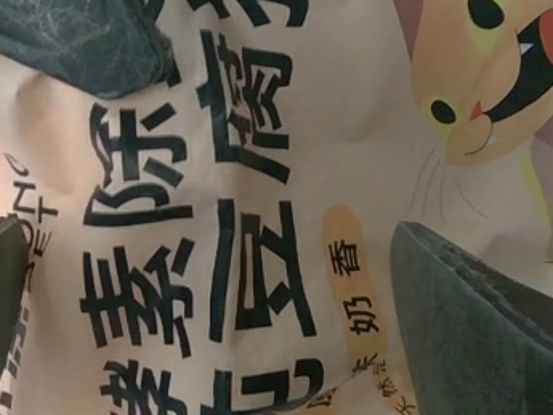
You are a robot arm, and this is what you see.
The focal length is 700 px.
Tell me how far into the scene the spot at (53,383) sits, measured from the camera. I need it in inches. Looks like 5.1 inches.
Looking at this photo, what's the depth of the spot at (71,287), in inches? Looks like 5.0 inches.
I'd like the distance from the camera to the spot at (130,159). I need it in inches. 4.7 inches.
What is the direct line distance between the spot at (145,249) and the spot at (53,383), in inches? Approximately 1.3 inches.
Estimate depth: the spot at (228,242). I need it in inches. Close to 4.8 inches.
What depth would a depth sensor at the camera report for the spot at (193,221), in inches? Somewhere near 4.8 inches.
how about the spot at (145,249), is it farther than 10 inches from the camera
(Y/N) N
